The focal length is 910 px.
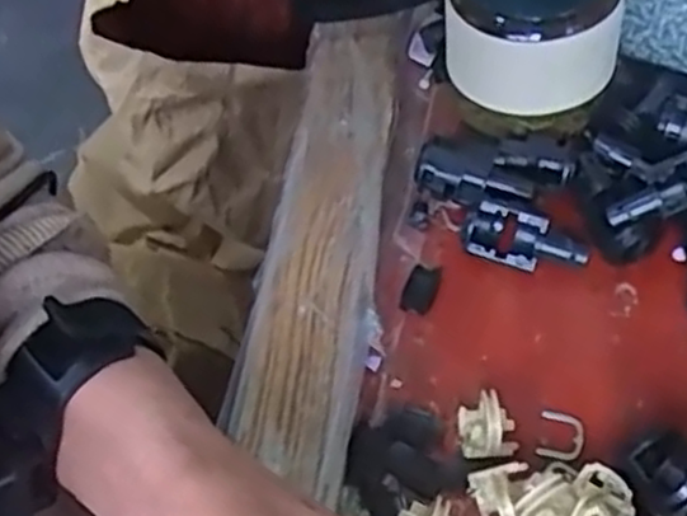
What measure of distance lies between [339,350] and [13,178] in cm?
14.7

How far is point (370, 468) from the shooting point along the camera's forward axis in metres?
0.348

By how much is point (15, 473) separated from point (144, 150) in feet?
1.699

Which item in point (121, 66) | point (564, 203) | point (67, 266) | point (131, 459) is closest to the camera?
point (131, 459)

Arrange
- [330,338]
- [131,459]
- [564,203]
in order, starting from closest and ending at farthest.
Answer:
1. [131,459]
2. [330,338]
3. [564,203]

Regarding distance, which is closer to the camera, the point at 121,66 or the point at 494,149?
the point at 494,149

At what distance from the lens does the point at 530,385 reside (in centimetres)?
36.8

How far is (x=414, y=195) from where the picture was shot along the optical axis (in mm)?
423

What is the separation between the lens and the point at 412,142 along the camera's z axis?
0.441 m

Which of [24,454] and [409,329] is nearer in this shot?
[24,454]

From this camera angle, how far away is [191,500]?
260 millimetres

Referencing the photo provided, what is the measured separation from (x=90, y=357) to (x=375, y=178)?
0.525 ft

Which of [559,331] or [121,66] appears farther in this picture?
[121,66]

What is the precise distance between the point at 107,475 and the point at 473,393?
0.487 feet

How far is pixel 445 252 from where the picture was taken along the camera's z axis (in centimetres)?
40.8

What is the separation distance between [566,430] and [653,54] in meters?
0.198

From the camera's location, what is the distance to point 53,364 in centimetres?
30.9

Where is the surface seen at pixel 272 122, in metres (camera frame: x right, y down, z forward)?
(-0.061, -0.116, 0.782)

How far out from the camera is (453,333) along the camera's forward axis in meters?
0.383

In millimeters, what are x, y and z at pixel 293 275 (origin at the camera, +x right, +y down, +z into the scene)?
(-21, 7, 386)

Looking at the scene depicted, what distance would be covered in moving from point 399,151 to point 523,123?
2.39 inches

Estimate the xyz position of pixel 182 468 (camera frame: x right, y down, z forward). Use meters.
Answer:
(-0.048, 0.062, 0.270)

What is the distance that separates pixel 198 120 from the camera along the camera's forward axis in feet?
2.485
